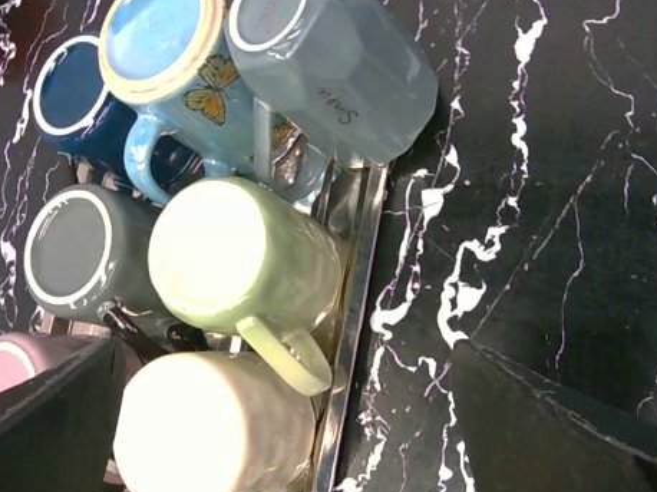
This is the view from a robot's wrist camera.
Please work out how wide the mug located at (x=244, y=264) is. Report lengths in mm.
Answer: 75 mm
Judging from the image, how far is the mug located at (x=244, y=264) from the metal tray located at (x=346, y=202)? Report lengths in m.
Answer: 0.107 m
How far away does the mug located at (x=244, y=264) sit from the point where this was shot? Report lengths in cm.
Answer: 27.9 cm
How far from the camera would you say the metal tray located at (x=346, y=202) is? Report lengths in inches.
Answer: 14.1 in
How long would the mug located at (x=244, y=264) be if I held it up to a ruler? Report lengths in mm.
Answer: 113 mm
